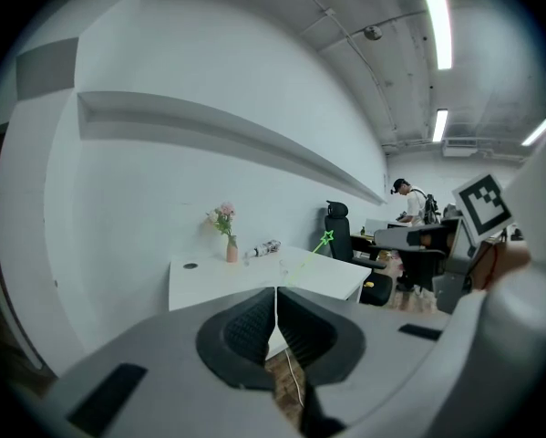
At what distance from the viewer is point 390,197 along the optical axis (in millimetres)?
3677

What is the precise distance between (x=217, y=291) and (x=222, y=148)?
72.3cm

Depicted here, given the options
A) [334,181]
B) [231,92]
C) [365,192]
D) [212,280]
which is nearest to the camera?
[212,280]

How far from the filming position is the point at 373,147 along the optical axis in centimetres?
235.1

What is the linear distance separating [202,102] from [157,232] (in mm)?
640

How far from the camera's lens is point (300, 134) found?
2.869 feet

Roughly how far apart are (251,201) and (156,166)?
555 millimetres

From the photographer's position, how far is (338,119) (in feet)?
4.191

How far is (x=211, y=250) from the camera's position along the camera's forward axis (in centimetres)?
71.5

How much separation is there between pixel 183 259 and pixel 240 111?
2.671ft

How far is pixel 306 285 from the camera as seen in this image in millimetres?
486

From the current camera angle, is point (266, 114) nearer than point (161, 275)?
No

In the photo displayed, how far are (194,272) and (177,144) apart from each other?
62.3cm

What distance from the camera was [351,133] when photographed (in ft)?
4.985

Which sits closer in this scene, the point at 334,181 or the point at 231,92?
the point at 231,92

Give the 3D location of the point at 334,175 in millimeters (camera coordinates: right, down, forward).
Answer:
(746, -521, 1530)

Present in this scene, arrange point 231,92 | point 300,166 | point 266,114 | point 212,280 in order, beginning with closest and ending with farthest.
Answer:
point 212,280
point 231,92
point 266,114
point 300,166

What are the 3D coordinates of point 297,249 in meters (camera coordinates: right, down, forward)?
(0.178, 0.222, 0.972)

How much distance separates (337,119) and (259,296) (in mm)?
1818

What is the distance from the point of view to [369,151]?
2.094 m

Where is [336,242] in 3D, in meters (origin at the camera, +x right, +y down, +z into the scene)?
(0.573, 0.211, 1.163)

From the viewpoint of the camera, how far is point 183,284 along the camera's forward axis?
421 millimetres
